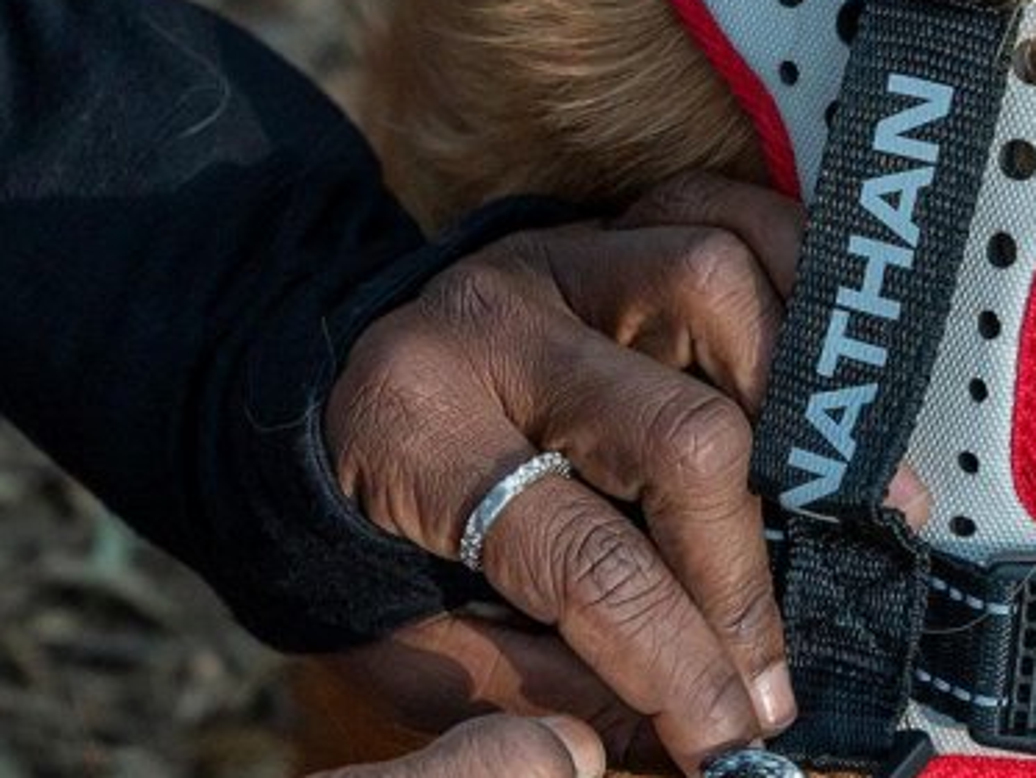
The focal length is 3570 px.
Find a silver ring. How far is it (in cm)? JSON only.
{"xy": [506, 498], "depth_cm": 57.1}
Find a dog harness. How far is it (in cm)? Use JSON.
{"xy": [995, 301], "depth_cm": 55.2}
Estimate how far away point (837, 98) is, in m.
0.562
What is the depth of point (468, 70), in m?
0.634
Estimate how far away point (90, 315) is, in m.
0.647
